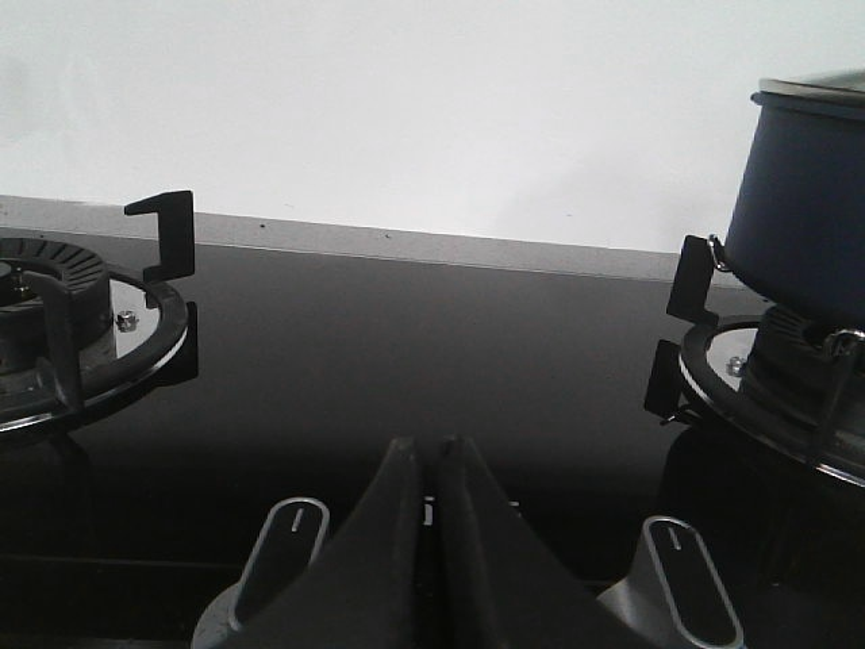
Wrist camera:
**Question:** For alignment with the pot at [804, 203], is a rightward move of the end effector required?
**Answer:** yep

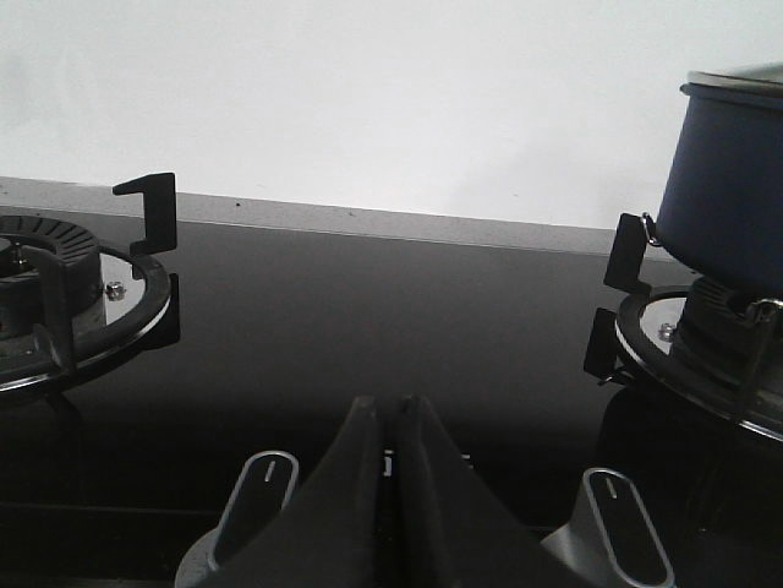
**Question:** For alignment with the pot at [724, 172], is a rightward move of the end effector required?
**Answer:** yep

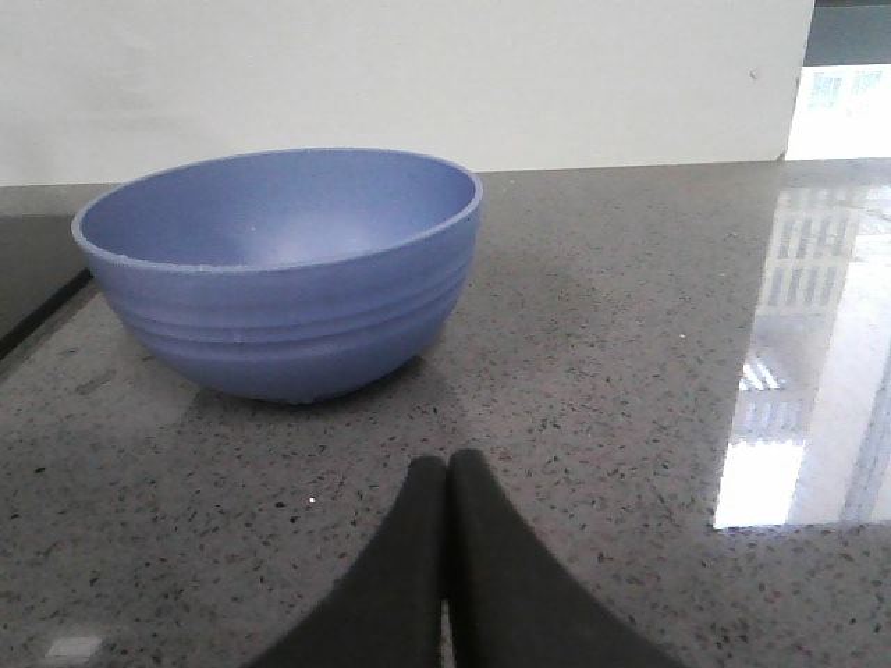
**Question:** For alignment with the light-blue ribbed bowl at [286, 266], is a rightward move of the end effector required?
**Answer:** nope

